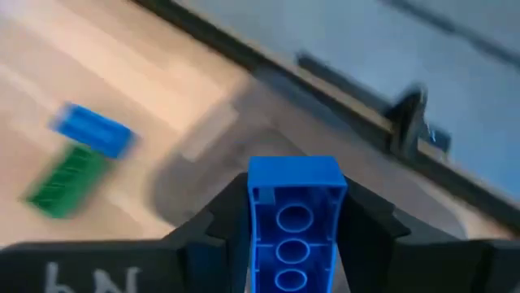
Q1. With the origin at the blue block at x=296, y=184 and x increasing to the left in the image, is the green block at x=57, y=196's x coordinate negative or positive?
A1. Positive

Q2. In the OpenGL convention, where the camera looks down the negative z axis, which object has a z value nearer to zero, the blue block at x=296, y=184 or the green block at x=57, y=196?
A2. The blue block

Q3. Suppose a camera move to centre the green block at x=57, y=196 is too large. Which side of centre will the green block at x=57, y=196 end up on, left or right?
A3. Right

